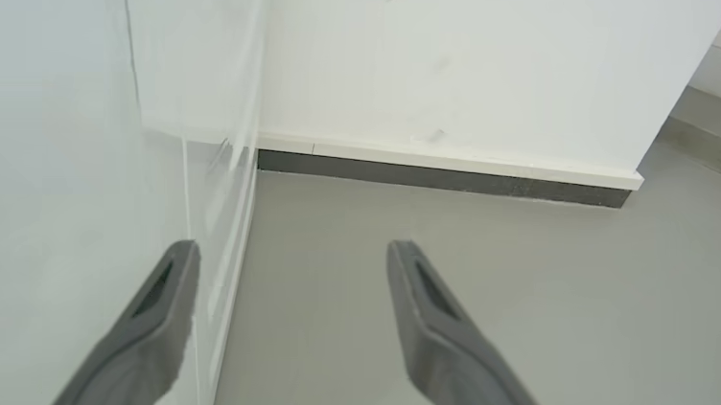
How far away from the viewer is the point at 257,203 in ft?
2.646

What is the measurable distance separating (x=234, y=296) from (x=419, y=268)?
54.0 cm

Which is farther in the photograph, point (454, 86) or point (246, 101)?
point (454, 86)

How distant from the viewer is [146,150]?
6.76 inches

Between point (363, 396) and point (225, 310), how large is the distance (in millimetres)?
191

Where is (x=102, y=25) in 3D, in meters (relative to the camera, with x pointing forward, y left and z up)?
(0.138, 0.079, 0.055)

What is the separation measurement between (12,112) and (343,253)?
1.997 feet

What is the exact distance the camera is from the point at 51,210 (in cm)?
17.8

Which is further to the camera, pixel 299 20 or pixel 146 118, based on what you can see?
pixel 299 20

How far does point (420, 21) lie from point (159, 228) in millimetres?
654

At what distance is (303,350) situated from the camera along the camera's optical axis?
58.5 cm

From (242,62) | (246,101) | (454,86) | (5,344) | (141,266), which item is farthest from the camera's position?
(454,86)

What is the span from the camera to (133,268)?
20.1 centimetres

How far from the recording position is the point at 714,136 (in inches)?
46.76

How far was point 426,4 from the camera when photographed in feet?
2.434

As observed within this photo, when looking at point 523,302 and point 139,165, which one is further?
point 523,302

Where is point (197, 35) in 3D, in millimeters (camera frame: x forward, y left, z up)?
(237, 83, 86)

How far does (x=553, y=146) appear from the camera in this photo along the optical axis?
893 millimetres

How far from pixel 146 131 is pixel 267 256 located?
55.4 centimetres

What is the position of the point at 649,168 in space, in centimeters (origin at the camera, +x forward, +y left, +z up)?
(112.6, -62.0, 7.3)

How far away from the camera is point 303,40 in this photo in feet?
2.502

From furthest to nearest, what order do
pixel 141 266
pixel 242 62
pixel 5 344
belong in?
1. pixel 242 62
2. pixel 5 344
3. pixel 141 266

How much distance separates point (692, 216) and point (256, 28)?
90.8 cm
